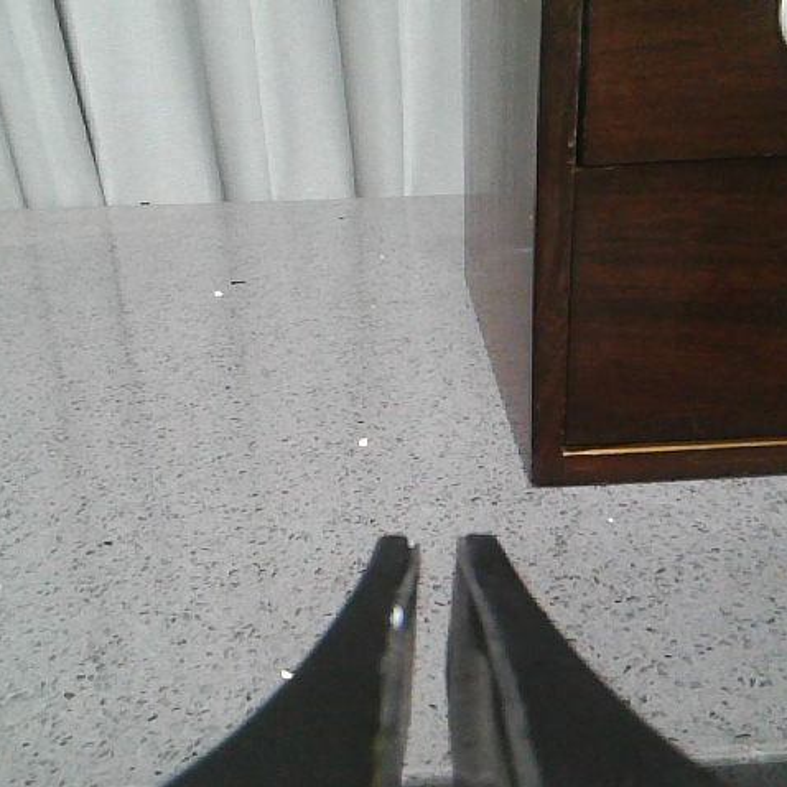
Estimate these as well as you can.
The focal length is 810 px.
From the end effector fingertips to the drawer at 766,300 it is 196 mm.
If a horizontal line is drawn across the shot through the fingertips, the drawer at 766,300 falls above it.
